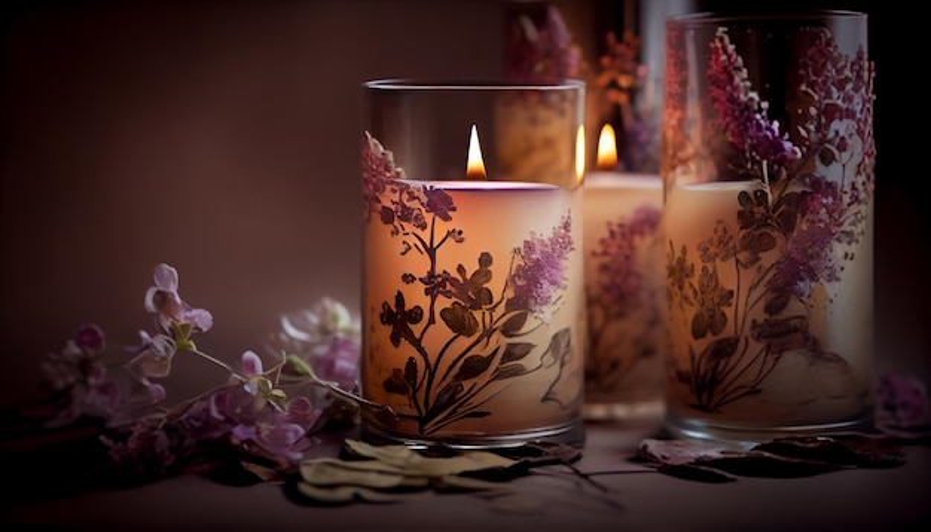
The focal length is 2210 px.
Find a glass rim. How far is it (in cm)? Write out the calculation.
Location: (472, 83)
Edge pixels: (362, 83), (585, 83)
Apparent size = 585 - 362 = 223 px
Actual size ~ 8.0 cm
Distance = focal length * actual size / apparent size = 2210 * 8.0 / 223 = 79.3 cm
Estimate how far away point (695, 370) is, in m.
0.808
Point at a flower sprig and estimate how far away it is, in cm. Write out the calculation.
Location: (220, 409)
Edge pixels: (54, 394), (354, 379)
Apparent size = sqrt((354 - 54)**2 + (394 - 379)**2) = 300 px
Actual size ~ 10.7 cm
Distance = focal length * actual size / apparent size = 2210 * 10.7 / 300 = 78.8 cm
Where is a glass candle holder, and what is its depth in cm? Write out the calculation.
Location: (768, 223)
Edge pixels: (768, 15), (768, 437)
Apparent size = 437 - 15 = 422 px
Actual size ~ 15.1 cm
Distance = focal length * actual size / apparent size = 2210 * 15.1 / 422 = 79.1 cm
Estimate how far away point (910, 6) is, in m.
0.976
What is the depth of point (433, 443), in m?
0.778
